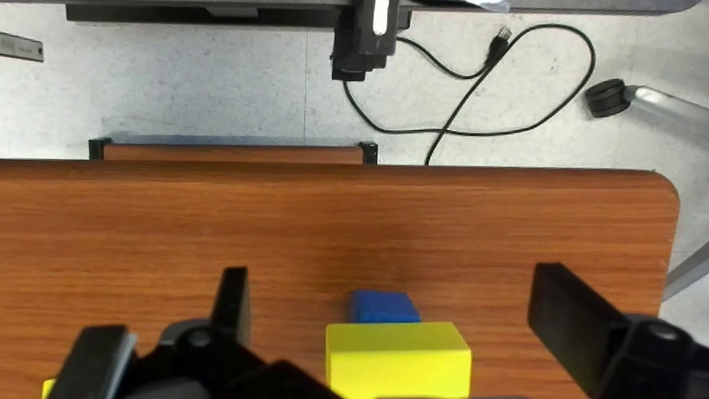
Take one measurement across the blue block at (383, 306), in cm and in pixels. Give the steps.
Real size ~ 3.3 cm
Edges: (350, 306), (414, 306)
Size in the image = 414 - 350 = 64 px
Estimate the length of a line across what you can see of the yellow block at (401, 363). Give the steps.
Real size ~ 5.8 cm
Edges: (326, 365), (470, 362)
Size in the image = sqrt((470 - 326)**2 + (365 - 362)**2) = 144 px
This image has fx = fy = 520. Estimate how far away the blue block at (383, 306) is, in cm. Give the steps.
Distance = focal length * real size / size in the image = 520 * 3.3 / 64 = 26.8 cm
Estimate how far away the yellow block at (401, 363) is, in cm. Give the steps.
Distance = focal length * real size / size in the image = 520 * 5.8 / 144 = 20.9 cm
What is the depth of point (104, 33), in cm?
96.7
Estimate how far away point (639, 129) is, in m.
0.965
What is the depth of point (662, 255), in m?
0.275
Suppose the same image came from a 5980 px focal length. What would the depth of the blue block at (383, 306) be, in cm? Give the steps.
Distance = focal length * real size / size in the image = 5980 * 3.3 / 64 = 308.3 cm
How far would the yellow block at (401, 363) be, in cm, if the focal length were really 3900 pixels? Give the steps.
Distance = focal length * real size / size in the image = 3900 * 5.8 / 144 = 157.1 cm
